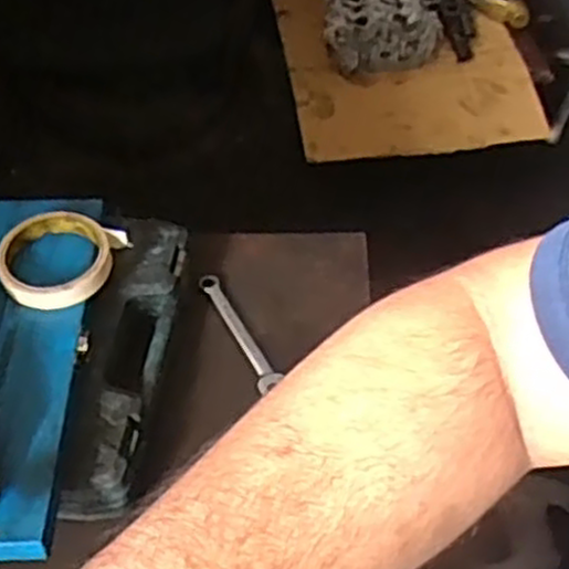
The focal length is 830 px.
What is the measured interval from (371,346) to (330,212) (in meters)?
2.036

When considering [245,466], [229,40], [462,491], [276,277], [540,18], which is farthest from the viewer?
[229,40]

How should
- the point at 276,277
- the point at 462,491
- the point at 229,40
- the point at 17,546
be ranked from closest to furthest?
the point at 462,491, the point at 17,546, the point at 276,277, the point at 229,40

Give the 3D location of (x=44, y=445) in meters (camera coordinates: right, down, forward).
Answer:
(-0.169, 0.113, 0.591)

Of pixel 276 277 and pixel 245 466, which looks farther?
pixel 276 277

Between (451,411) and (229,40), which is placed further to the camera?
(229,40)

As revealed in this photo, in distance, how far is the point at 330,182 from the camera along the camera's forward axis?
228.8cm

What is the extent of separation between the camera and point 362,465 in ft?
0.958

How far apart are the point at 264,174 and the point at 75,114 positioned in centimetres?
50.7

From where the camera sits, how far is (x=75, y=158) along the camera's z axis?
79.25 inches

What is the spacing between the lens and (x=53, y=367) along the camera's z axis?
631 mm

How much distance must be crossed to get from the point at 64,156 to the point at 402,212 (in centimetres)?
97.3

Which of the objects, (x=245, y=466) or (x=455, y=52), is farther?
(x=455, y=52)

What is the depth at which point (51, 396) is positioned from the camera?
24.20 inches

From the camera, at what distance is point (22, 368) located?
24.85 inches

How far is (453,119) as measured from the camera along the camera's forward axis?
1764mm

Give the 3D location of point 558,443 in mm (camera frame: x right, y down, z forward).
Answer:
(111, 64, 335)

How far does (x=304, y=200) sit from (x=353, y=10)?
0.600 meters

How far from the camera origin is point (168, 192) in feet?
7.097

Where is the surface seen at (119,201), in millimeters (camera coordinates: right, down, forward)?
(-428, -216, 2157)

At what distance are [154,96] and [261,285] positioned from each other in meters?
1.356

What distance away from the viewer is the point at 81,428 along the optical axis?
24.99 inches

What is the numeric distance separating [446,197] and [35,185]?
1.127 meters
